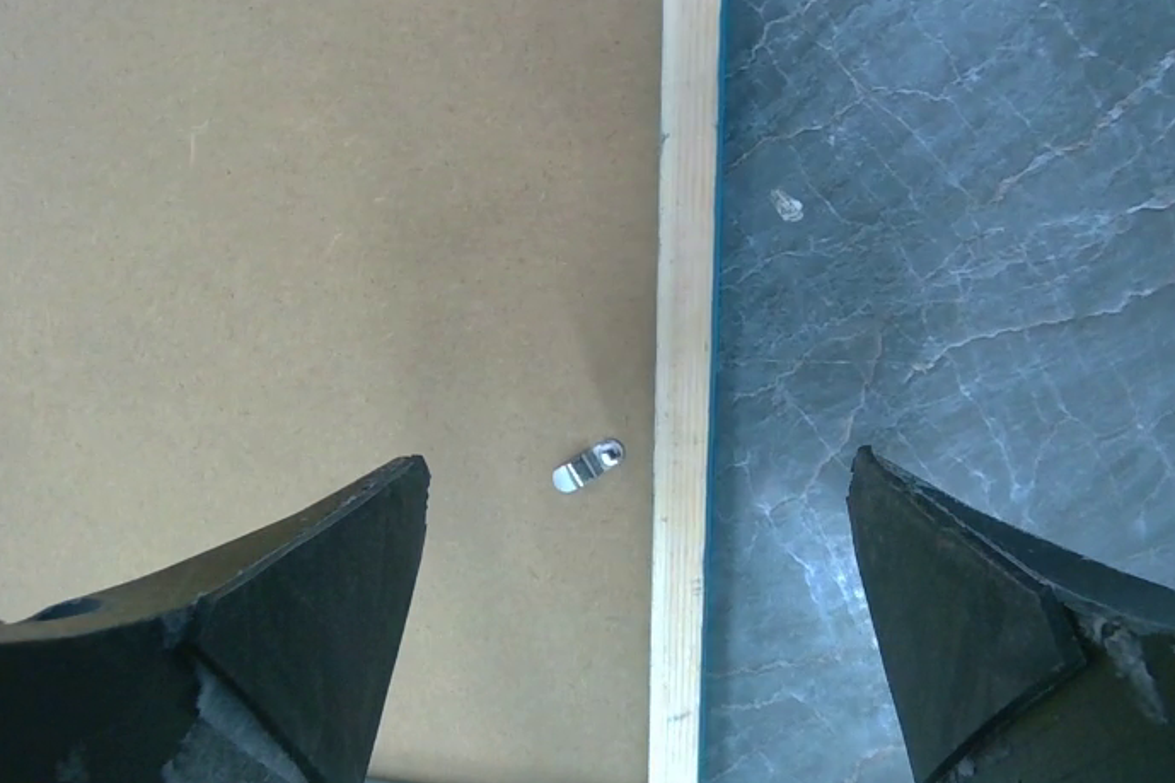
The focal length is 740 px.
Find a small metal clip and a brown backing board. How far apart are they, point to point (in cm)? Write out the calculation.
Small metal clip: at (601, 458), depth ~ 22.0 cm
Brown backing board: at (289, 185), depth ~ 22.5 cm
Offset across the image ~ 12.7 cm
Depth offset = 22.5 - 22.0 = 0.5 cm
Total distance = sqrt(offset across the image**2 + depth offset**2) = sqrt(12.7**2 + 0.5**2) = 12.7 cm
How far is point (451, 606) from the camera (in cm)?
23.5
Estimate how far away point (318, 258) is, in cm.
22.7
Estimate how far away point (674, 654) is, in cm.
21.6
